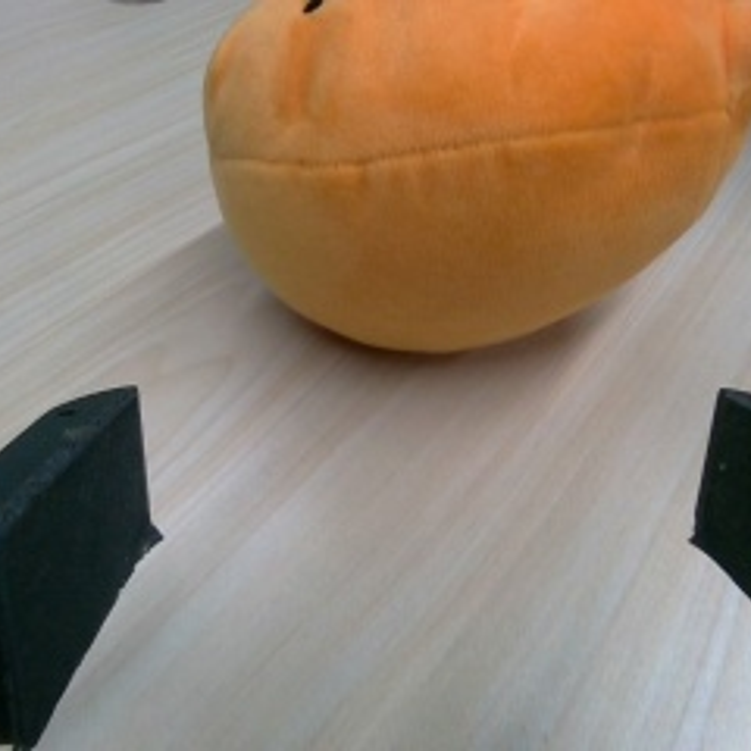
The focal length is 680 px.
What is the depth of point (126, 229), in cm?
26.1
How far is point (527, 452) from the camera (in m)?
0.192
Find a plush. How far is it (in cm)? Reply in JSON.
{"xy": [477, 148], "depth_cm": 14.1}
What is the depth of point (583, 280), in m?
0.168
